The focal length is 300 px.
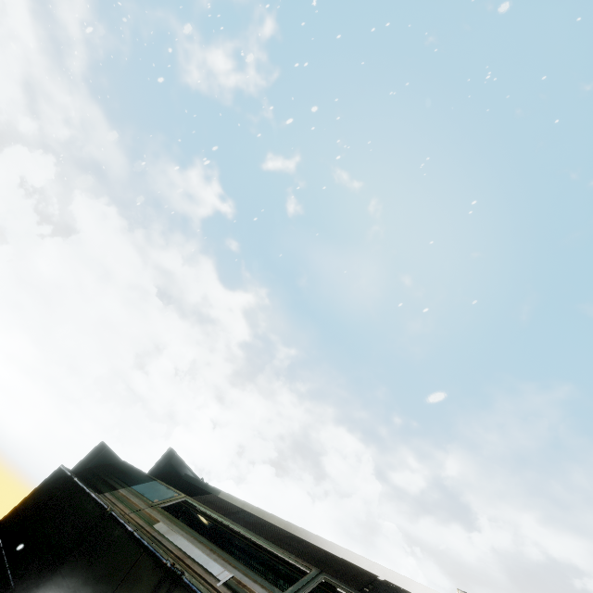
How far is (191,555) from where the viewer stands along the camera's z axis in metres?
4.36

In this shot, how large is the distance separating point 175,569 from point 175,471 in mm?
6761

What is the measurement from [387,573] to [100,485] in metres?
6.39

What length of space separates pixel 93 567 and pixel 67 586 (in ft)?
1.29

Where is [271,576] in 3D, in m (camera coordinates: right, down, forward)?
(-0.68, 7.78, 8.23)

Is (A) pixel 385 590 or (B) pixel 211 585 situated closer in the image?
(B) pixel 211 585

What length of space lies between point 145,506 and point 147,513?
1.20 feet

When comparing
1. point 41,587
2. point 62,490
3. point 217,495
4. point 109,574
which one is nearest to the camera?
point 109,574

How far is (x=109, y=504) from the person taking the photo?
579 centimetres

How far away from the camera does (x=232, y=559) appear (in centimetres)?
430

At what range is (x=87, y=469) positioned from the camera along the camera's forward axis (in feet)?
25.8

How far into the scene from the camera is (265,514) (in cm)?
736

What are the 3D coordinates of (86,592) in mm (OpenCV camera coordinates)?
(-2920, 4119, 4125)

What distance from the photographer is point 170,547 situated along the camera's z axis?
14.9 feet

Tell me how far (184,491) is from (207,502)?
1.04 meters

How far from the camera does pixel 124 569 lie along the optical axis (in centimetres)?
416

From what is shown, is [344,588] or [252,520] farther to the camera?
[252,520]

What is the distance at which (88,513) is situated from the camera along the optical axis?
18.1 ft

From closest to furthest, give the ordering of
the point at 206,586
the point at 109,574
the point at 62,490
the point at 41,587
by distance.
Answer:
1. the point at 206,586
2. the point at 109,574
3. the point at 41,587
4. the point at 62,490

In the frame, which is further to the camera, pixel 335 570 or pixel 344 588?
pixel 335 570

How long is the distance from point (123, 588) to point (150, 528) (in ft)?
3.82

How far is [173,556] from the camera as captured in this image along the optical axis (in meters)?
4.33

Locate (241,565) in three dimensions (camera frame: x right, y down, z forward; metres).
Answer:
(-0.77, 3.78, 4.17)
